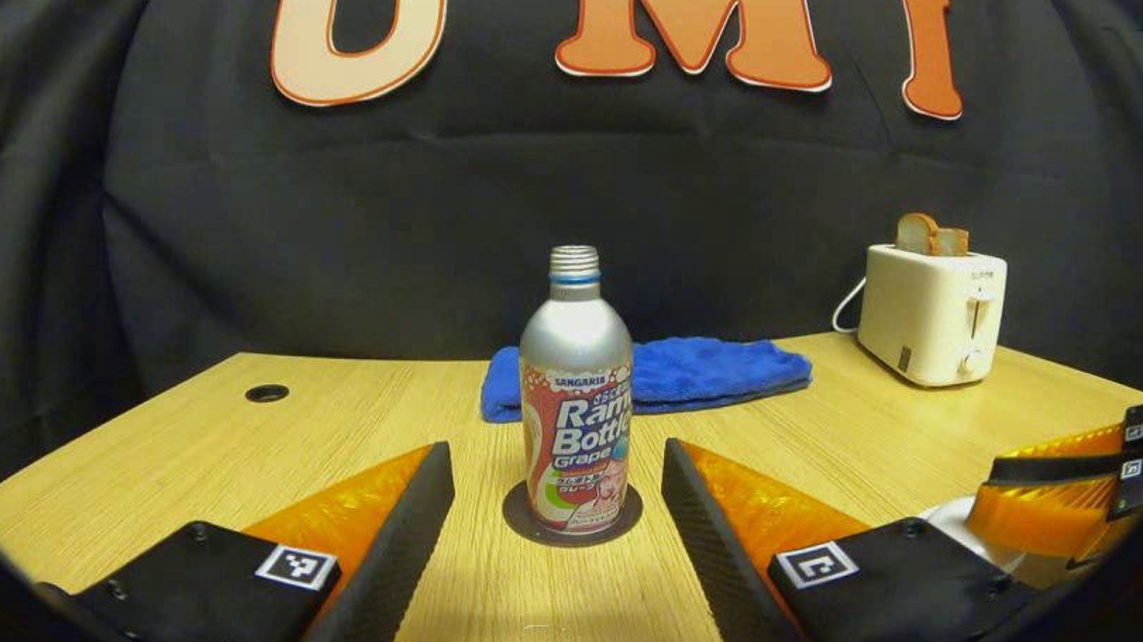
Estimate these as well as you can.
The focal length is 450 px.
Query: Measured side to side, is the bottle larger than 9cm? (Y/N)
Result: N
Query: Is the bottle nearer to the camera than the towel, or the other way round?
Result: the bottle
Query: Estimate the distance that separates the towel @ (694,370) and the bottle @ (575,349). (Unit: cm)
Result: 30cm
